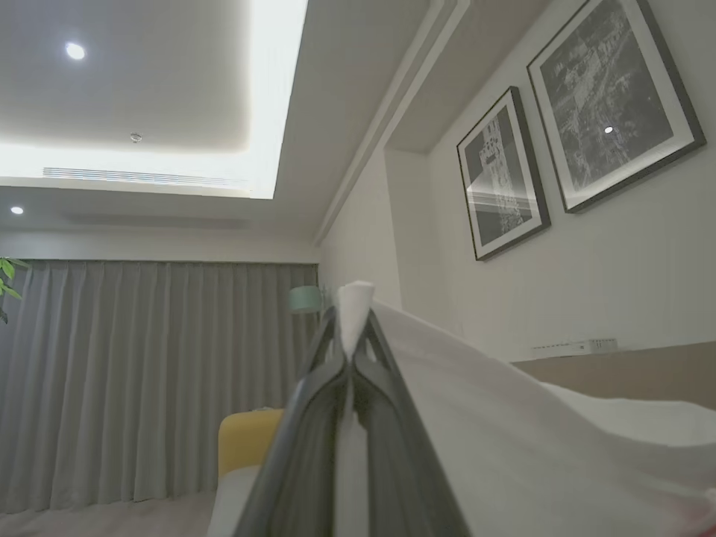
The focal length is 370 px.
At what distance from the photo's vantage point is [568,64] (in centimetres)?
124.8

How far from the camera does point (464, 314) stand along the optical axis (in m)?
1.832

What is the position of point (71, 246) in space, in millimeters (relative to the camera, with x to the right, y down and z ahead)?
(-2660, -208, 3243)

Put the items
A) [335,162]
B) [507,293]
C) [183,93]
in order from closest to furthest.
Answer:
1. [507,293]
2. [183,93]
3. [335,162]

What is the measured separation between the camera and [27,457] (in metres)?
2.649

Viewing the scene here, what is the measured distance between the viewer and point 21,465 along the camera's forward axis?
2616mm

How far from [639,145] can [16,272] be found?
4382mm

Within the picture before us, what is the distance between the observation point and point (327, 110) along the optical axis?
7.250 feet

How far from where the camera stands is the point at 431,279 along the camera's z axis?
1.972 m

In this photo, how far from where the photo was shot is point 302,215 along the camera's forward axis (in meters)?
3.435

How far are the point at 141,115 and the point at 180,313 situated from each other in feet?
5.981

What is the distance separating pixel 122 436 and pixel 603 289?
3.545 meters

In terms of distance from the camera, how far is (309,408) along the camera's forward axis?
0.069 m

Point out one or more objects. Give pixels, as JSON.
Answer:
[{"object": "garment", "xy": [502, 418]}]

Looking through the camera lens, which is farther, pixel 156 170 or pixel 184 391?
pixel 184 391

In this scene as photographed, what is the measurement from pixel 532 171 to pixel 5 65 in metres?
2.659

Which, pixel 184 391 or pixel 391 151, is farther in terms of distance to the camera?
pixel 184 391

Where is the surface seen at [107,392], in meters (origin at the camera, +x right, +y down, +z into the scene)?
(-2.167, 1.072, 2.983)
